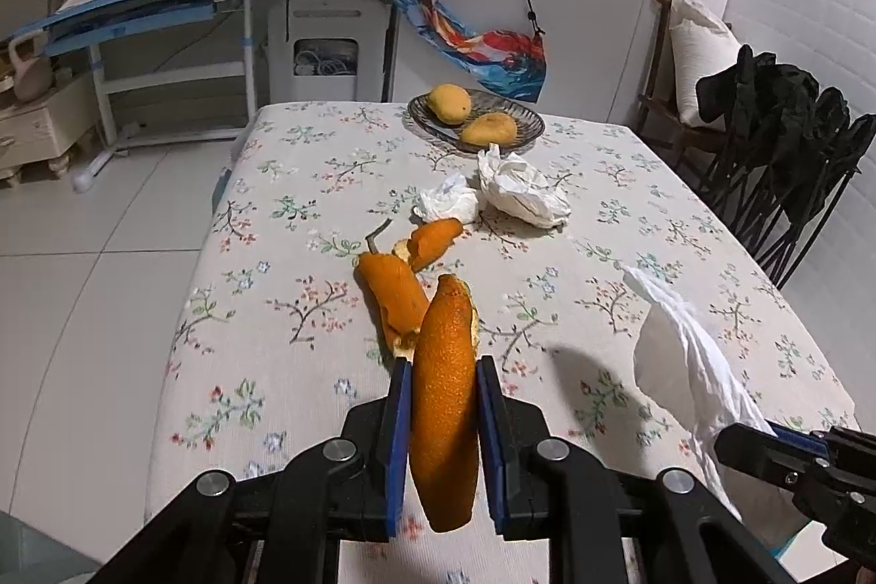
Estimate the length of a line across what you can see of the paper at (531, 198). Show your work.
Physical size ~ 8.5 cm
Opposite edges: (478, 161), (565, 222)
Size in pixels = sqrt((565 - 478)**2 + (222 - 161)**2) = 106 px
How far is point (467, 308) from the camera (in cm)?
12.9
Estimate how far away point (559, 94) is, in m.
1.287
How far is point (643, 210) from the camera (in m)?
0.374
